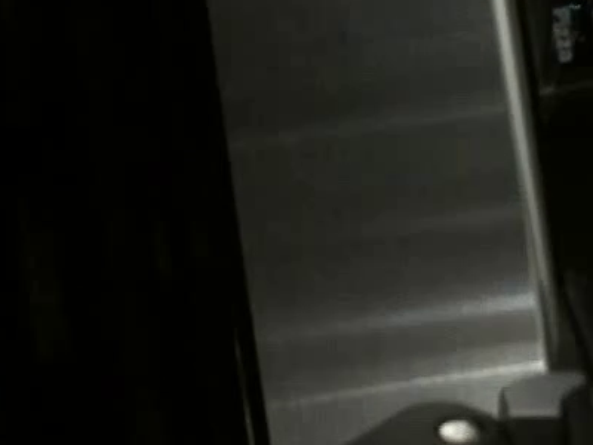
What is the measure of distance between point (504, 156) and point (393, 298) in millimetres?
34

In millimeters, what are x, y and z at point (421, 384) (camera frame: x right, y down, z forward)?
(23, 30, 200)

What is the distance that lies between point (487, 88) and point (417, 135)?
0.016 metres

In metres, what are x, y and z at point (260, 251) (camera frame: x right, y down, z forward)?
(-0.007, 0.006, 0.215)

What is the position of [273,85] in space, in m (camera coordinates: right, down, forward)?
(-0.004, -0.027, 0.213)

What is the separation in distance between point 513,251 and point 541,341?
0.055ft

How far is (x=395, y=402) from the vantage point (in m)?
0.203

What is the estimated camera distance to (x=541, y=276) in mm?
188

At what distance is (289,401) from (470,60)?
0.245ft

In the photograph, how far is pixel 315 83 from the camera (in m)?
0.208

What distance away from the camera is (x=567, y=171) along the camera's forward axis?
0.610 feet

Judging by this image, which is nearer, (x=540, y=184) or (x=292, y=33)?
(x=540, y=184)

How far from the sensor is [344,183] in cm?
20.6

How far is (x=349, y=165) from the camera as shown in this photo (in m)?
0.205

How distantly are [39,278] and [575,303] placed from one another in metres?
0.163

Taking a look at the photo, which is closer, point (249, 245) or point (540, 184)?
point (540, 184)

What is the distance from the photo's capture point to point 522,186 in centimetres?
18.9

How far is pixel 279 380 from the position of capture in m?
0.214

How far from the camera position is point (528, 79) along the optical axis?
18.9 cm

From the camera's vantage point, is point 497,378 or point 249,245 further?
point 249,245
